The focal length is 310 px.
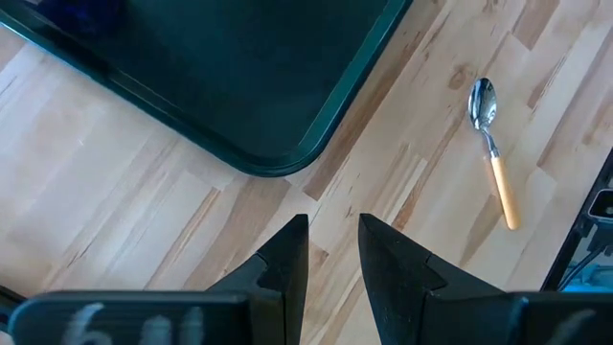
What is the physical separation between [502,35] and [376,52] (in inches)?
7.34

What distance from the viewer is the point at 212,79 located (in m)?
0.31

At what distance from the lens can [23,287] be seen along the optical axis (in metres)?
0.28

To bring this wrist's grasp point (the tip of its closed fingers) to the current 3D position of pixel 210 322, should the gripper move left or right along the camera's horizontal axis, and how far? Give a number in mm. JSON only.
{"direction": "left", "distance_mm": 22}

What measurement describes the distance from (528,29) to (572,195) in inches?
9.09

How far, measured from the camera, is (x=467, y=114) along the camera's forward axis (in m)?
0.38

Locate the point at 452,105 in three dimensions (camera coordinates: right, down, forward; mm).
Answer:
(176, -85, 377)

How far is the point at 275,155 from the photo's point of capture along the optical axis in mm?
325

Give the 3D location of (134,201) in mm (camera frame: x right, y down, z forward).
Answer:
(-168, 25, 297)

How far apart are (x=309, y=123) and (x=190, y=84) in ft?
0.42

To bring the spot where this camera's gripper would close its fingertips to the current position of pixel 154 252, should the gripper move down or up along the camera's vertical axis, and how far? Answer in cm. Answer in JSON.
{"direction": "down", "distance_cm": 5.6}

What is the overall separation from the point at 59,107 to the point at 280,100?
0.673 ft

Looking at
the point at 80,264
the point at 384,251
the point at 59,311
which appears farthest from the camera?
the point at 80,264

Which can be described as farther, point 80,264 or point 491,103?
point 491,103

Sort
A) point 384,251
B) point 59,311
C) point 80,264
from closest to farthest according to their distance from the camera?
point 59,311 < point 384,251 < point 80,264

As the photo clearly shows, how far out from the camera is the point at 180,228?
30.6cm

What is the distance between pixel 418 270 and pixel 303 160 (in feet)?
0.85

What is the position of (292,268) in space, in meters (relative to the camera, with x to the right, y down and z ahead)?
(-0.003, 0.020, 0.067)

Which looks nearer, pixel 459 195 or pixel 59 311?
pixel 59 311

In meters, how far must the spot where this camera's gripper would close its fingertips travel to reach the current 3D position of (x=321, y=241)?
0.23

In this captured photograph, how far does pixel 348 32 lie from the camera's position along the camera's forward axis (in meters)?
0.35

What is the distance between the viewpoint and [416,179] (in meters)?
0.36

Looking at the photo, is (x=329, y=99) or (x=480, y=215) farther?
(x=480, y=215)

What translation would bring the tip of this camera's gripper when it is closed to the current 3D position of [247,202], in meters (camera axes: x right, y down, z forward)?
(-0.073, 0.009, 0.212)

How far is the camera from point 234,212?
31.8 centimetres

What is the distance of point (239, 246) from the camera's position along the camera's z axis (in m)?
0.32

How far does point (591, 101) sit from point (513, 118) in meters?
0.13
